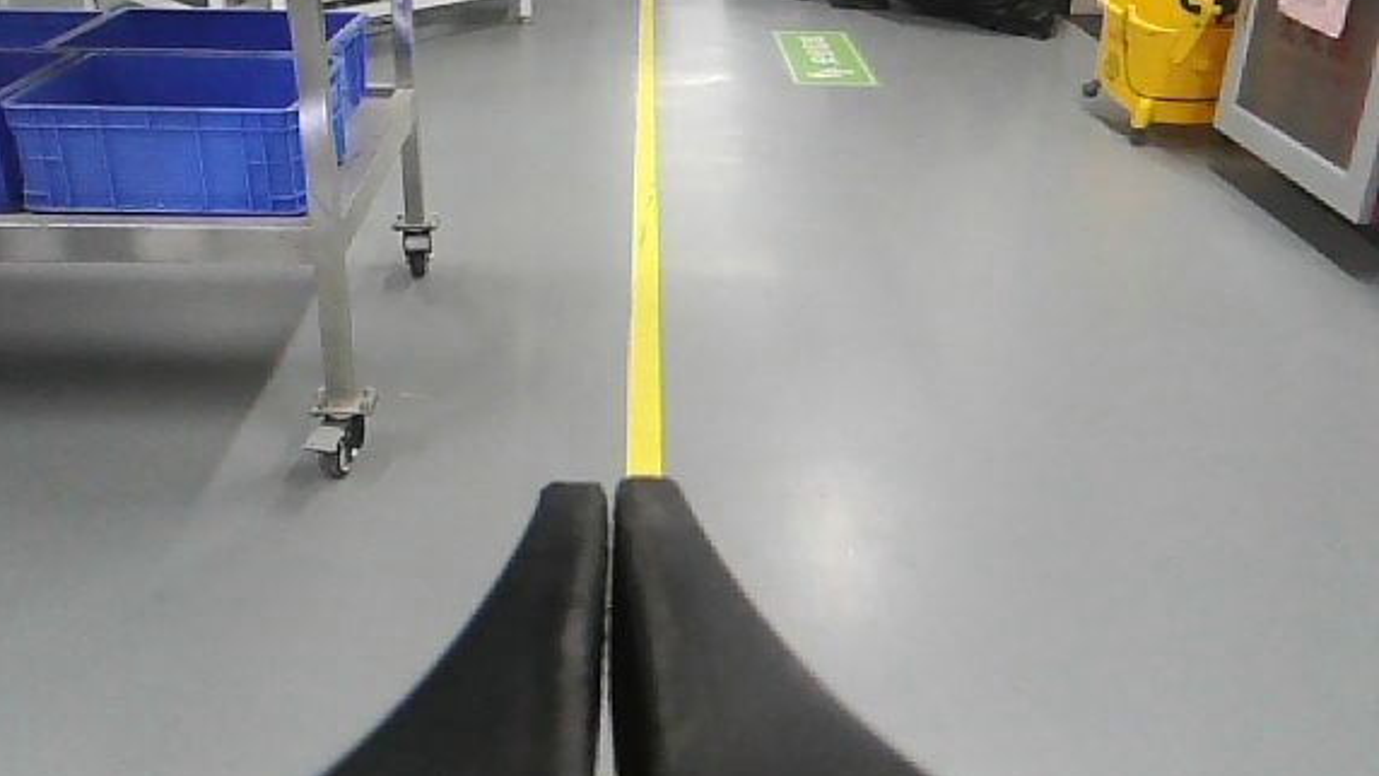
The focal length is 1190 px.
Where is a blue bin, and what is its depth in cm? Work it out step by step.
Position in the image: (174, 126)
Endpoints: (13, 133), (297, 133)
Apparent span = 297 - 13 = 284 px
Actual span ~ 40.9 cm
Depth = focal length * actual span / apparent span = 1190 * 40.9 / 284 = 171.4 cm
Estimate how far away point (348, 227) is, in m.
1.790
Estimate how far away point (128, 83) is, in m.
1.990
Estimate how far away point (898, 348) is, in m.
2.221
